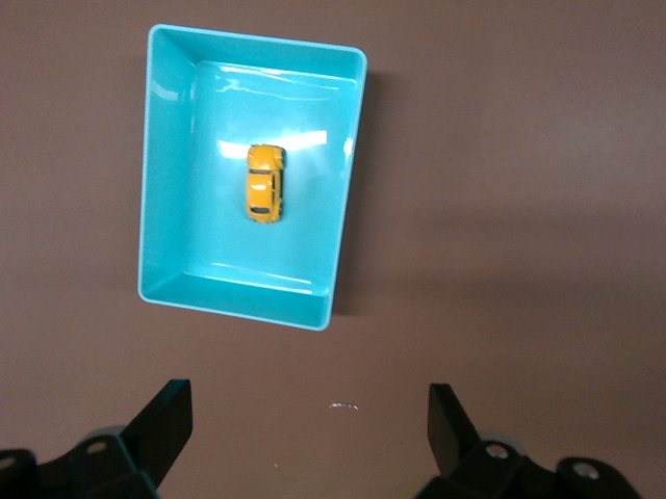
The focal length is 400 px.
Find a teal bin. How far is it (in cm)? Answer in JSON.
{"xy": [225, 93], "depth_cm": 54.1}
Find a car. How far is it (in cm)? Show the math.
Pixel: (264, 156)
Edge pixels: (263, 223), (266, 145)
Size in the image = √((266 - 263)² + (223 - 145)²) = 78 px
Actual size ≈ 10.3 cm
Depth = focal length × actual size / size in the image = 400 × 10.3 / 78 = 52.8 cm
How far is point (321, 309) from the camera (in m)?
0.542
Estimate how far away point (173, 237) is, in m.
0.553
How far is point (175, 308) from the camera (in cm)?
61.1
